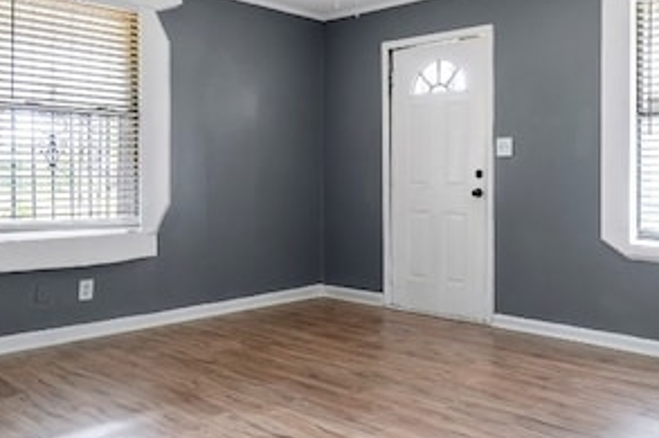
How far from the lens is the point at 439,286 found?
16.5ft

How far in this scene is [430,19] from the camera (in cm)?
498

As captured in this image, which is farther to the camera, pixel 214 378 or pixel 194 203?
pixel 194 203

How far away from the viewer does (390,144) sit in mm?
5331

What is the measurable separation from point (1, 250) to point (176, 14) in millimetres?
1940

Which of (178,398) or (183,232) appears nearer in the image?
(178,398)

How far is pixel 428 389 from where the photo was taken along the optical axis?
3297mm

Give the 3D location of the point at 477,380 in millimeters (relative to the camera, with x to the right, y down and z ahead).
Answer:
(770, 829, 3400)

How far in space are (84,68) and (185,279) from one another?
1.55 metres

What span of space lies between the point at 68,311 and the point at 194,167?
1.27 metres

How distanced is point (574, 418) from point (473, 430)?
18.0 inches

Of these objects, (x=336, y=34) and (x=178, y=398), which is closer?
(x=178, y=398)

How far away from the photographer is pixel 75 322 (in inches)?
179

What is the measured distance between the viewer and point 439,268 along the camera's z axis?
198 inches

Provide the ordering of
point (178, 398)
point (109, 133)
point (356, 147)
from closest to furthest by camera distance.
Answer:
point (178, 398) < point (109, 133) < point (356, 147)

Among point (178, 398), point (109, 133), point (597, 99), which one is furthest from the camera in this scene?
point (109, 133)

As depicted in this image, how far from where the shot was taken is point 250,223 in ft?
17.8

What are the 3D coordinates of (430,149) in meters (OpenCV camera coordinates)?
(0.78, -0.53, 5.05)

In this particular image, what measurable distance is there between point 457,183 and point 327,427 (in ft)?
8.21

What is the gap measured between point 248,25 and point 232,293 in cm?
204

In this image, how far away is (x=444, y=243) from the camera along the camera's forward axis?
4977 mm

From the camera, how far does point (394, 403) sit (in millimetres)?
3128

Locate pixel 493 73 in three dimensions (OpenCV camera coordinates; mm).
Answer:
(1147, -1013, 4561)
